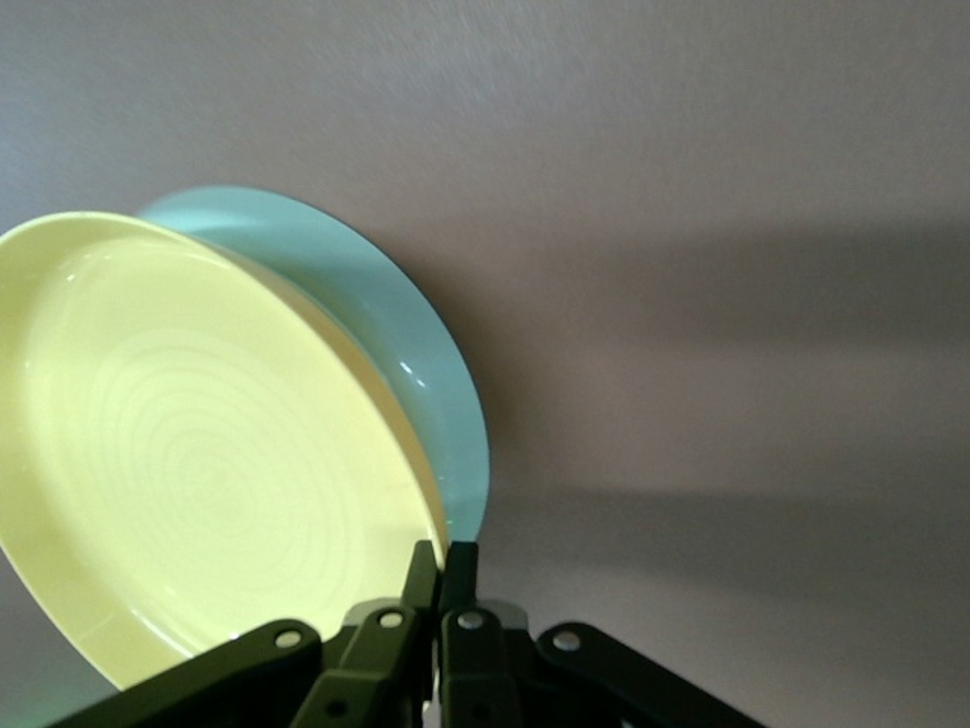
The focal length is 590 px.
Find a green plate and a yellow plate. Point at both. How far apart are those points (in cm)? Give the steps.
Green plate: pixel (379, 326), depth ~ 19.2 cm
Yellow plate: pixel (196, 484), depth ~ 19.1 cm
Offset across the image ~ 7.9 cm
Depth offset = 19.2 - 19.1 = 0.1 cm
Straight-line distance = sqrt(offset across the image**2 + depth offset**2) = sqrt(7.9**2 + 0.1**2) = 7.9 cm
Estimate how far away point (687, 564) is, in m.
0.19
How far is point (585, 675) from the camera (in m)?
0.10
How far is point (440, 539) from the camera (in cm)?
14.6
